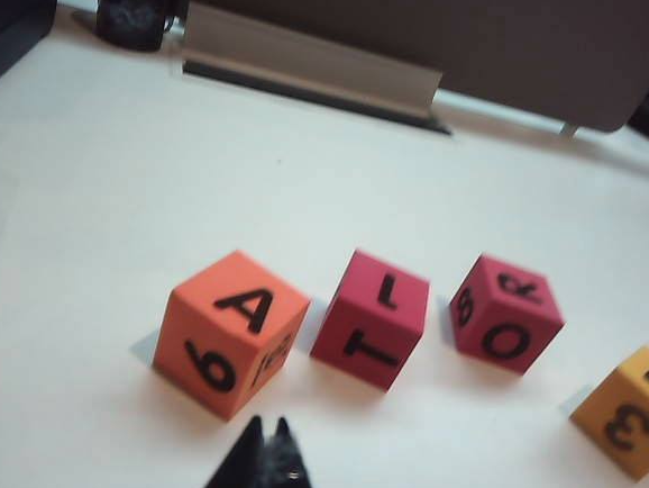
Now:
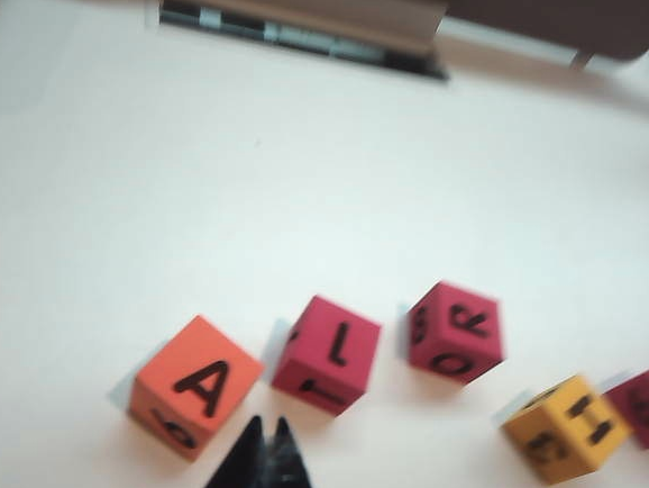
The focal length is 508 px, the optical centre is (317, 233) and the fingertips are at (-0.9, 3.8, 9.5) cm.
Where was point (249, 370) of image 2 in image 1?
[295, 300]
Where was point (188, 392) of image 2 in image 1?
[230, 310]
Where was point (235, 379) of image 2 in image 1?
[280, 305]
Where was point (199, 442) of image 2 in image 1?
[241, 373]
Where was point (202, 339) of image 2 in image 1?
[242, 268]
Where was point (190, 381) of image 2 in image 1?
[232, 301]
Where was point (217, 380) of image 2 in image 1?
[261, 305]
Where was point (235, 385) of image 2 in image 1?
[281, 309]
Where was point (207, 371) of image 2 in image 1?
[250, 295]
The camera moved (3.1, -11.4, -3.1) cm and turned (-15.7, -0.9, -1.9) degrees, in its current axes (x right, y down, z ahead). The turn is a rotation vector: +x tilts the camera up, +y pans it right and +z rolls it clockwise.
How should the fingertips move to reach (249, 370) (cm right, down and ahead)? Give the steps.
Match in image 1: (295, 300)
Lens distortion: small
With the camera's turn undone = (295, 300) rotated by (15.7, 0.9, 1.9) degrees = (303, 159)
Parallax in y = 159 − 370 = -211 px
Pixels from centre = 159 − 233 = -74 px
Depth = (focal length × move down − pixels from centre × move ahead) / parallax = (508 × (-11.4) − (-74) × (-3.1)) / (-211) = (-5791.2 − 229.4) / (-211) = -6020.6 / (-211) = 28.5 cm
Right of the camera = (x − centre x) × depth / focal length = (249 − 317) × 28.5 / 508 = -3.8 cm
Down from the camera = (y − centre y) × depth / focal length = (370 − 233) × 28.5 / 508 = 7.7 cm
From the fingertips = (right, down, depth) − fingertips = (-3.8, 7.7, 28.5) − (-0.9, 3.8, 9.5) = (-2.9, 3.9, 19.0) cm
Between the fingers? no
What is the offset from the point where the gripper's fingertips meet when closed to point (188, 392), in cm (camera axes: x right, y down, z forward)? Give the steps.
Match in image 1: (230, 310)
Lens distortion: small
With the camera's turn undone = (230, 310) rotated by (15.7, 0.9, 1.9) degrees = (238, 167)
Parallax in y = 167 − 392 = -225 px
Pixels from centre = 167 − 233 = -66 px
Depth = (focal length × move down − pixels from centre × move ahead) / parallax = (508 × (-11.4) − (-66) × (-3.1)) / (-225) = (-5791.2 − 204.6) / (-225) = -5995.8 / (-225) = 26.6 cm
Right of the camera = (x − centre x) × depth / focal length = (188 − 317) × 26.6 / 508 = -6.8 cm
Down from the camera = (y − centre y) × depth / focal length = (392 − 233) × 26.6 / 508 = 8.3 cm
From the fingertips = (right, down, depth) − fingertips = (-6.8, 8.3, 26.6) − (-0.9, 3.8, 9.5) = (-5.9, 4.5, 17.1) cm
Between the fingers? no
